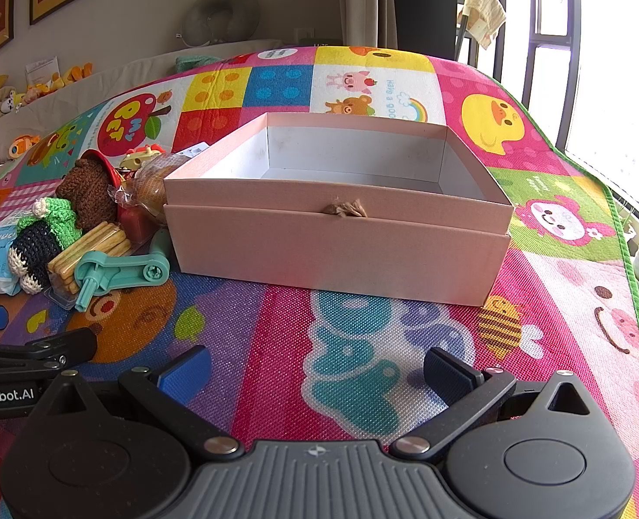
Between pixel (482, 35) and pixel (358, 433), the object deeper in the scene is pixel (482, 35).
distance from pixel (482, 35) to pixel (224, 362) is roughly 1.60 meters
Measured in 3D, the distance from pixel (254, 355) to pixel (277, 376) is 0.02 meters.
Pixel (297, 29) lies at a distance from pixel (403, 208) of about 1.29 meters.
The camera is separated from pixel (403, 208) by 0.16 meters.
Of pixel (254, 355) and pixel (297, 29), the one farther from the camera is pixel (297, 29).
